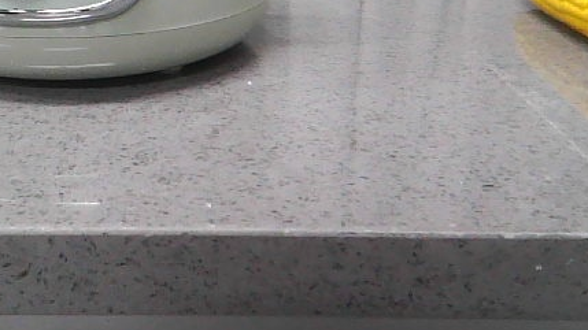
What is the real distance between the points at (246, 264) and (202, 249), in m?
0.018
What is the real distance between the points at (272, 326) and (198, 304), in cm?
4.5
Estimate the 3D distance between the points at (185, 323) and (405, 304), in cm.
9.3
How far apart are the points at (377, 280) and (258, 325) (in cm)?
6.2
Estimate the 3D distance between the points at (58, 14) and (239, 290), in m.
0.161
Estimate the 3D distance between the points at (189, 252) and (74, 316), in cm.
7.1
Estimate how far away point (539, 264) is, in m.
0.255
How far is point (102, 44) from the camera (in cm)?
34.6
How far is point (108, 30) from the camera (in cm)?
34.4
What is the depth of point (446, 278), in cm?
25.8
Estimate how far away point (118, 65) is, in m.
0.357
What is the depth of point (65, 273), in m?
0.259
